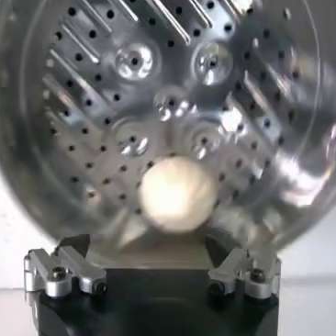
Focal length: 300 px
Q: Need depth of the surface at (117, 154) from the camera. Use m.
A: About 0.313 m
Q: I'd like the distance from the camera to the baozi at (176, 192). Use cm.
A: About 29.5 cm
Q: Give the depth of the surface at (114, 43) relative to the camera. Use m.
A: About 0.277 m
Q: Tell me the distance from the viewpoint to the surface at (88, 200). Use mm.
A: About 309 mm
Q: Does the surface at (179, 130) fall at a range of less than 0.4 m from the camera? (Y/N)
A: Y
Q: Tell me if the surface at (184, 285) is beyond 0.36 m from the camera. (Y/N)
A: N
